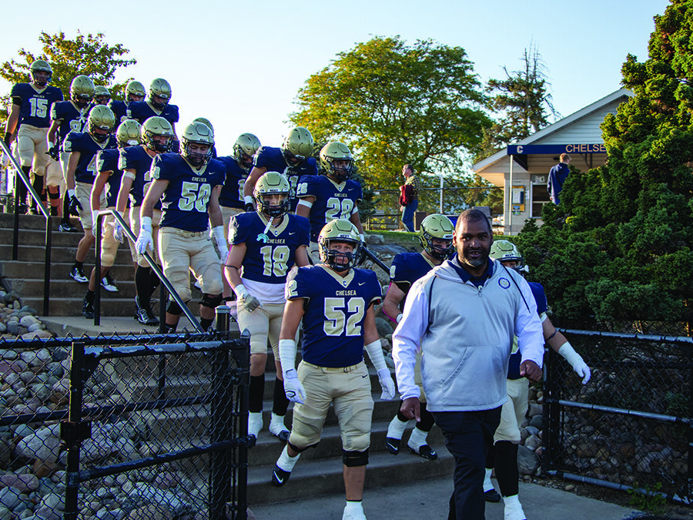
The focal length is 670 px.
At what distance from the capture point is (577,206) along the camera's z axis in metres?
7.86

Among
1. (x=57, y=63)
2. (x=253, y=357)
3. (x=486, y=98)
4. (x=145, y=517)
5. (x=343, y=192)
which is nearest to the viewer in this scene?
(x=145, y=517)

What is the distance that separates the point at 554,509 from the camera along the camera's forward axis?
5221mm

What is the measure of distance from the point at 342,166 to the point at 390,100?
29.0 m

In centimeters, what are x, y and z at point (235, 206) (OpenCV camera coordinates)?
(-145, -69, 872)

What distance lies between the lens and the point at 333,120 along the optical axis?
35151mm

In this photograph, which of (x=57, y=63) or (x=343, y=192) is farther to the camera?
(x=57, y=63)

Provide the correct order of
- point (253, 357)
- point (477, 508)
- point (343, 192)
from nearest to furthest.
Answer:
point (477, 508), point (253, 357), point (343, 192)

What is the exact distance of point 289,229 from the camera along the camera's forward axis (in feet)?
18.9

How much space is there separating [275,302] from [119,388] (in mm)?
1588

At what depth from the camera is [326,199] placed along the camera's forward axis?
7159mm

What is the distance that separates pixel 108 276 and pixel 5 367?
1.99 meters

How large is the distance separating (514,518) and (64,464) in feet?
10.9

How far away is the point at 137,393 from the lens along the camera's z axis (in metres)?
5.54

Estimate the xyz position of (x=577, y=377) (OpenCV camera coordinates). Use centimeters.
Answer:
(238, 121, 680)

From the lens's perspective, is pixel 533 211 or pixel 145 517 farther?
pixel 533 211

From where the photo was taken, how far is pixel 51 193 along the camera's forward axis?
9822mm

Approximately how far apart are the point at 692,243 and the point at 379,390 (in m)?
3.50

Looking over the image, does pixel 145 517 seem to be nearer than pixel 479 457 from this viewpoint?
No

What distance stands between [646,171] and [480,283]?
13.5ft

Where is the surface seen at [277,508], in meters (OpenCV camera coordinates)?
(-0.51, 1.84, 4.96)

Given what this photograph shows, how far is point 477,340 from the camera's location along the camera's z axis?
12.5 ft

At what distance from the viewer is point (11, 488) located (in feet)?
15.4
